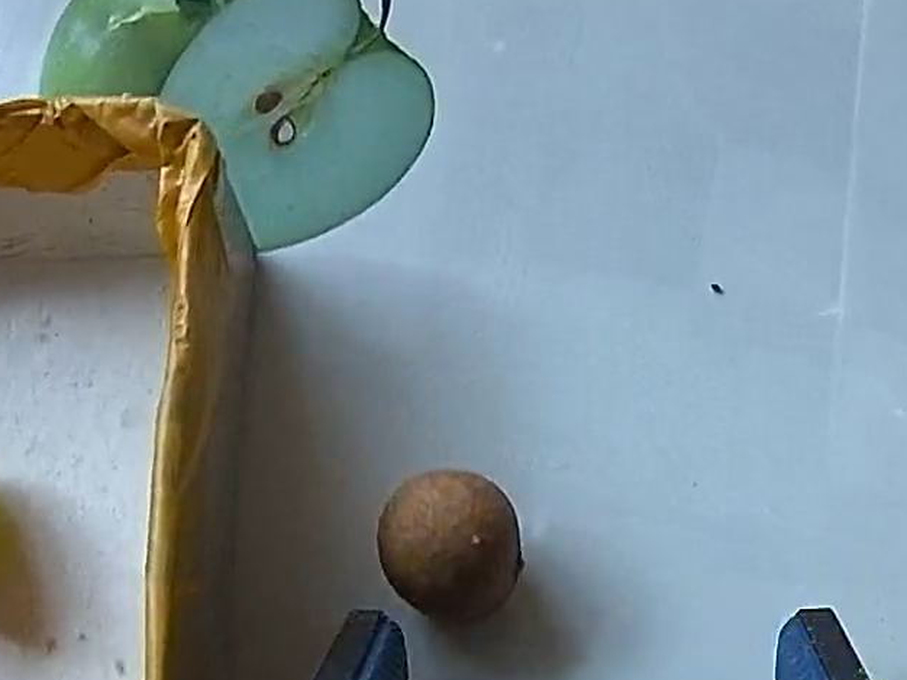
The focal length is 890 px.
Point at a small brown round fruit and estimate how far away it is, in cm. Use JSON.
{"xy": [444, 532], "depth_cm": 11.7}
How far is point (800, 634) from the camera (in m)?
0.113
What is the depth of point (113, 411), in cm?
13.6
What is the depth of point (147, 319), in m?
0.141
